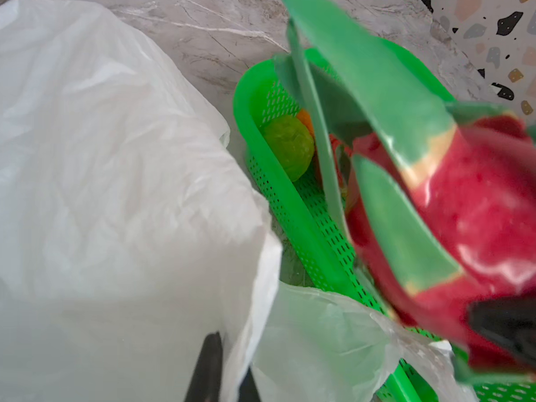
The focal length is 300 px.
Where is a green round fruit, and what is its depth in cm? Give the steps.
Position in the image: (289, 139)
Edges: (275, 118), (307, 167)
Apparent size = sqrt((307 - 275)^2 + (167 - 118)^2) = 59 px
True size: about 6.0 cm
Distance = focal length * true size / apparent size = 300 * 6.0 / 59 = 30.5 cm
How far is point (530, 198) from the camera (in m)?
0.109
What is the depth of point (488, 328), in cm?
11.3
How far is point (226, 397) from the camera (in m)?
0.068
